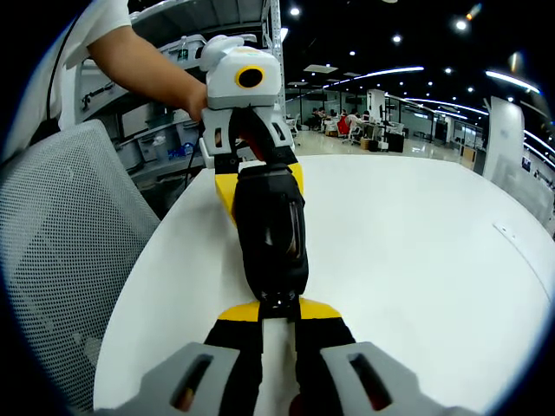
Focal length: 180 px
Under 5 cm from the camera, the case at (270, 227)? No.
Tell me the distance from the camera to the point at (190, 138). 103.1 cm.
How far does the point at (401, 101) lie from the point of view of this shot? 422.8 cm.
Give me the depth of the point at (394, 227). 20.0 cm.
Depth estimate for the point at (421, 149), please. 360.4 cm.
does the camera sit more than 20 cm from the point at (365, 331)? No.
